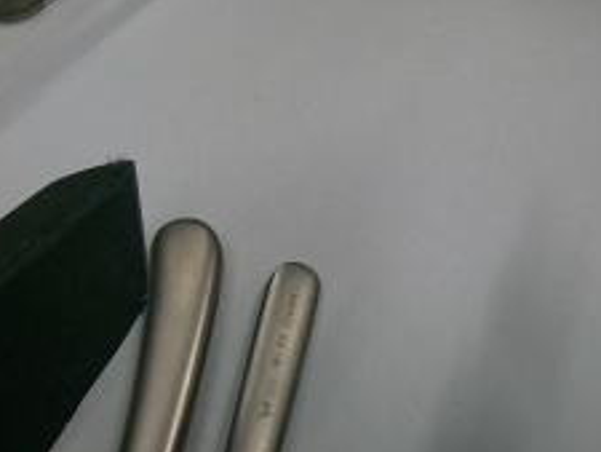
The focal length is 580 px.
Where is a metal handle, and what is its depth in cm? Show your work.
Location: (185, 247)
Edge pixels: (143, 340), (206, 350)
Apparent span = sqrt((206 - 143)^2 + (350 - 340)^2) = 64 px
Physical span ≈ 1.5 cm
Distance from the camera = focal length * physical span / apparent span = 580 * 1.5 / 64 = 13.6 cm
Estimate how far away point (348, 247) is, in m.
0.158
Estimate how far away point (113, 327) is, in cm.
7.7
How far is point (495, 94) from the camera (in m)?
0.199
